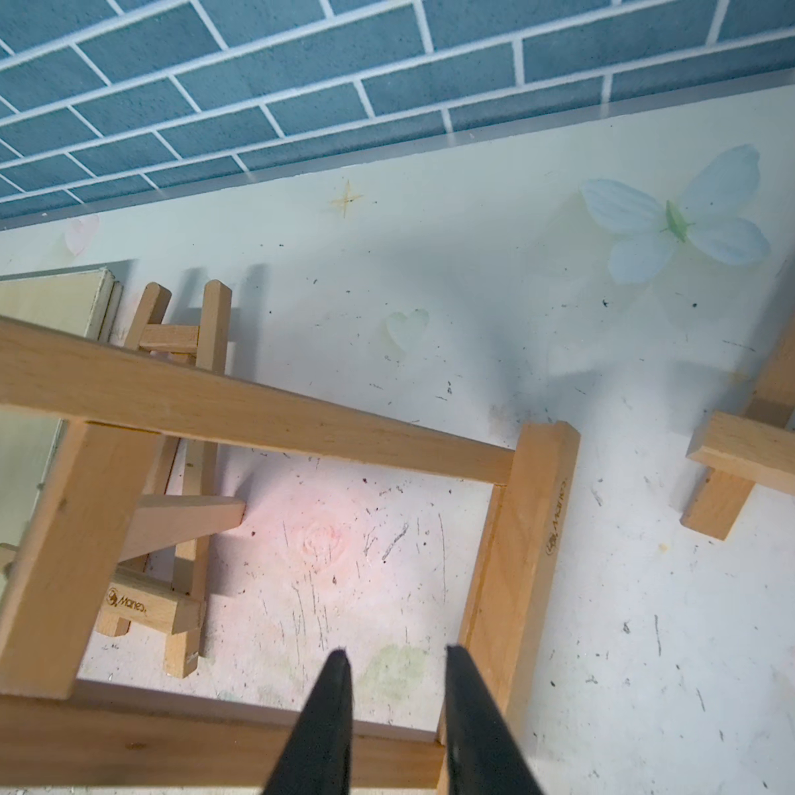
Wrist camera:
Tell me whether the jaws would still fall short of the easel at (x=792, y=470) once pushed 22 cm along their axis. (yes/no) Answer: no
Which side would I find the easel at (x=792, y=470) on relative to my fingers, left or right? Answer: right
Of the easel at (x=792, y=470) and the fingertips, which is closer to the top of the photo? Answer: the easel at (x=792, y=470)
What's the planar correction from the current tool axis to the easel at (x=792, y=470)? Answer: right 18.1 cm and down 2.3 cm
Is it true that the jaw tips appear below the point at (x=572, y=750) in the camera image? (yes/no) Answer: no
